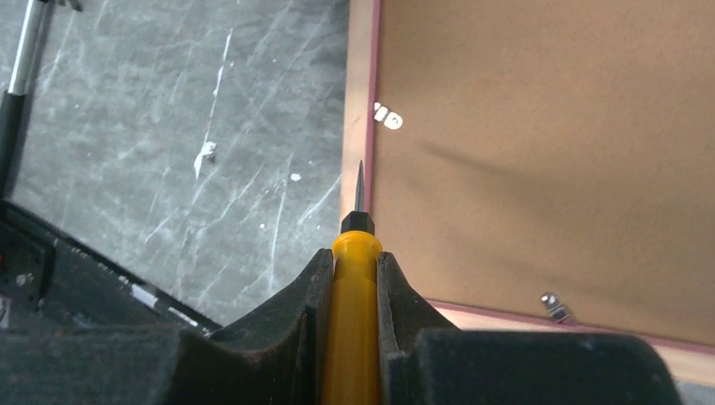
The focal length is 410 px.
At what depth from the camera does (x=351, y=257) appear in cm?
13.8

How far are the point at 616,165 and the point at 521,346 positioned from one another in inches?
8.31

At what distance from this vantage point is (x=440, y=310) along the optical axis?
244mm

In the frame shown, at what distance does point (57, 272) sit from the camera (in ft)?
1.31

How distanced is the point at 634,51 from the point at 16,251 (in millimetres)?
530

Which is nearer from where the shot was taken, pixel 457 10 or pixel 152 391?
pixel 152 391

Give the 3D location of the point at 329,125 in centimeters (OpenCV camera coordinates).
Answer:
(-1.8, -5.1, 27.2)

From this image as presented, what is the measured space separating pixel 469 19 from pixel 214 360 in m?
0.23

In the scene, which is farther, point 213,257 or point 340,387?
point 213,257

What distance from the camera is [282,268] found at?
0.970 ft

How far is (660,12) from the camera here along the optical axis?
187 mm

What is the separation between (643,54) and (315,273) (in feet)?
0.63

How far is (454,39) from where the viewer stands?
22.7 centimetres

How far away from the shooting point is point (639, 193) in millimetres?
202

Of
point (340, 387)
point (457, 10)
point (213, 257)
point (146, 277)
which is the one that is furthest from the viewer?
point (146, 277)

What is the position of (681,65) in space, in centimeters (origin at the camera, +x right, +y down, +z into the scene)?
(15.3, -6.5, 18.6)

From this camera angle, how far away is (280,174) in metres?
0.29

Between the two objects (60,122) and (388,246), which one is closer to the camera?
(388,246)

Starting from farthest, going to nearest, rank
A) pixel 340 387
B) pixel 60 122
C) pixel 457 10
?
1. pixel 60 122
2. pixel 457 10
3. pixel 340 387

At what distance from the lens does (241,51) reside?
11.68 inches

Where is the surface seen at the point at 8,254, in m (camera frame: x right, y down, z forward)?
(-0.345, 0.052, 0.414)

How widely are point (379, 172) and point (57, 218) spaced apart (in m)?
0.33

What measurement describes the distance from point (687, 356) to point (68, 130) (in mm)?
490
